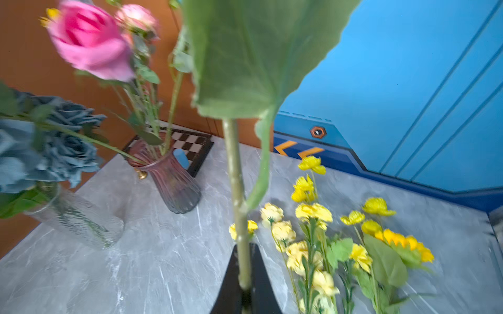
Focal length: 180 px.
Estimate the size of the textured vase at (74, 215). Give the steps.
Real size ~ 19.0 cm
Opposite edges: (47, 202), (119, 238)
Apparent size = sqrt((119 - 47)**2 + (238 - 202)**2) = 80 px
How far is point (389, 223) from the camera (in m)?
0.436
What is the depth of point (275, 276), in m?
0.393
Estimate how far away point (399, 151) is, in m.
0.440
